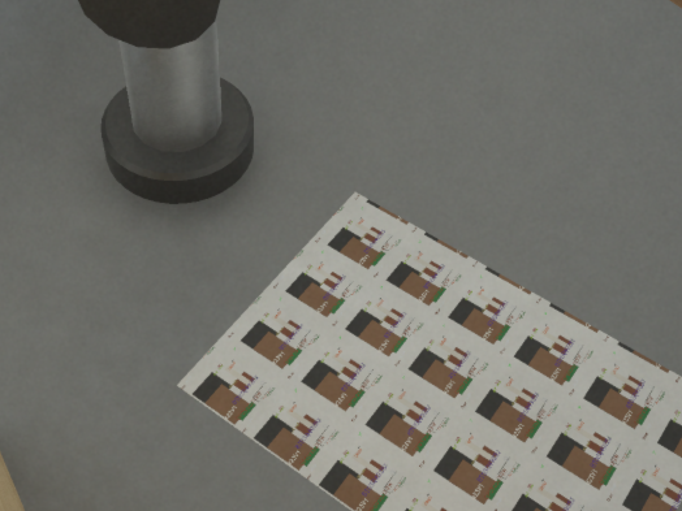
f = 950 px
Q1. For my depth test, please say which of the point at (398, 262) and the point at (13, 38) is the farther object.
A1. The point at (13, 38), it's more distant.

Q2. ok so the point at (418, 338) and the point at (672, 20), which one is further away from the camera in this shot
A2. Probably the point at (672, 20).

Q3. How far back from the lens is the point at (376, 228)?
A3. 71.1 cm.

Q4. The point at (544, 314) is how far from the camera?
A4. I'd estimate 67.6 cm.

